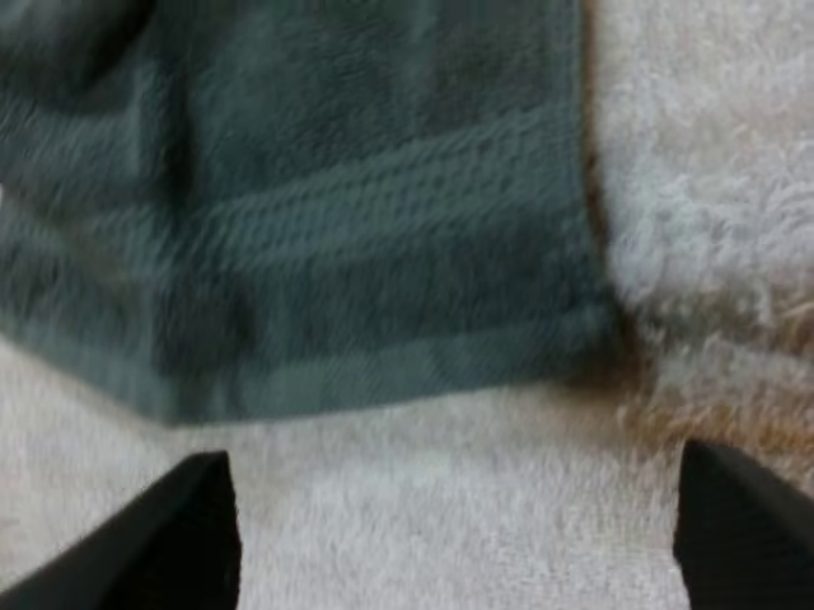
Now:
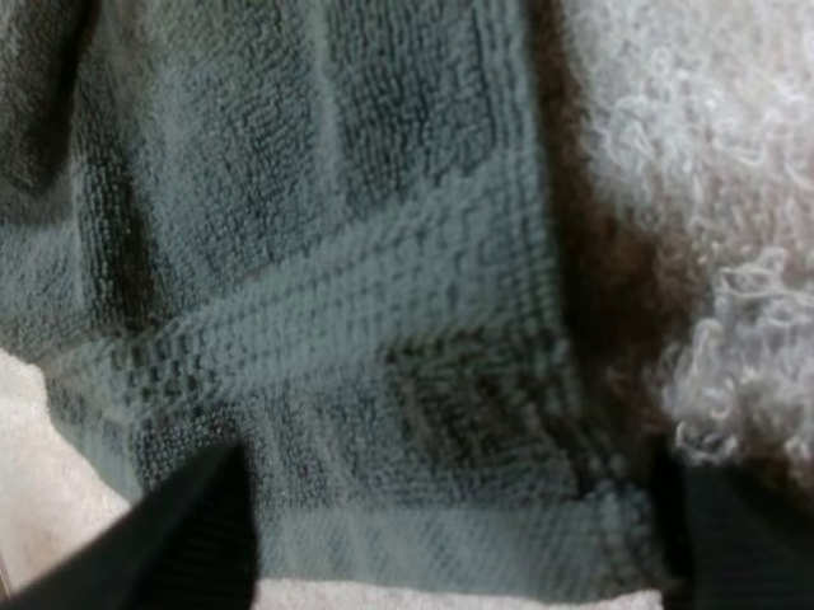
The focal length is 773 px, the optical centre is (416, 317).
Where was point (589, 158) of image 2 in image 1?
[597, 136]
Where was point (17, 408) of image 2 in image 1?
out of view
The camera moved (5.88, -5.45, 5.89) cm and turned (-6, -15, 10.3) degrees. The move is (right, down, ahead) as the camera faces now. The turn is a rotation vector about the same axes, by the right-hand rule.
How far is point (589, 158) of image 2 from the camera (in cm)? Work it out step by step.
Match in image 1: (597, 136)
Lens distortion: small
Without the rotation = (597, 136) rotated by (6, 15, -10.3) degrees = (790, -29)
Shift in x = 790 − 589 = 201 px
Pixels from centre = 790 − 416 = 374 px
Depth = (focal length × move right − pixels from centre × move ahead) ÷ shift = (773 × 5.88 − 374 × 5.89) ÷ 201 = (4545.24 − 2202.86) ÷ 201 = 2342.38 ÷ 201 = 11.7 cm
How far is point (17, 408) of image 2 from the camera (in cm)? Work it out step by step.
Match in image 1: out of view, so can't triangulate
Estimated depth ≈ 36.5 cm
